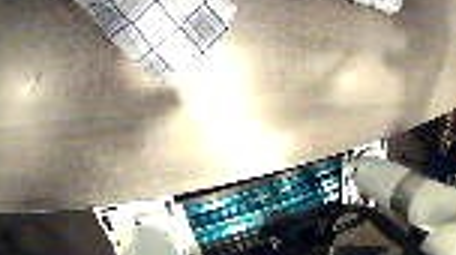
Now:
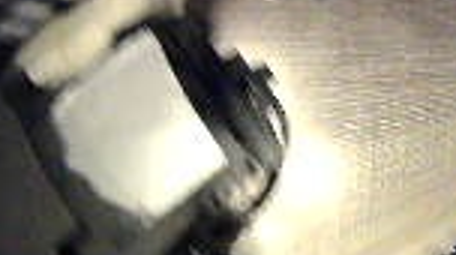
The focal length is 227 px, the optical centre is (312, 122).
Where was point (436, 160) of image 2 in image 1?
[285, 68]
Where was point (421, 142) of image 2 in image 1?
[270, 53]
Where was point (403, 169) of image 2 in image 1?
[258, 64]
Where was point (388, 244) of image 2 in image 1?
[254, 114]
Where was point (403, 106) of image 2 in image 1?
[256, 30]
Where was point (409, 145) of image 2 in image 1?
[261, 52]
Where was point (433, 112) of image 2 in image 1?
[278, 38]
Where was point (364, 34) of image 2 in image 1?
out of view
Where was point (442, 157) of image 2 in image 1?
[290, 68]
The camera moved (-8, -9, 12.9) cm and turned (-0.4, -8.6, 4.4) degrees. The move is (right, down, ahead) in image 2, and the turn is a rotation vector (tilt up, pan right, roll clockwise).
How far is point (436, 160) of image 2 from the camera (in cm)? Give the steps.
In image 1: (285, 68)
Lens distortion: too large to triangulate
Estimated depth: about 13.8 cm
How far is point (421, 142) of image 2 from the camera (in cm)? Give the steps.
In image 1: (270, 53)
Lens distortion: too large to triangulate
Estimated depth: about 12.5 cm
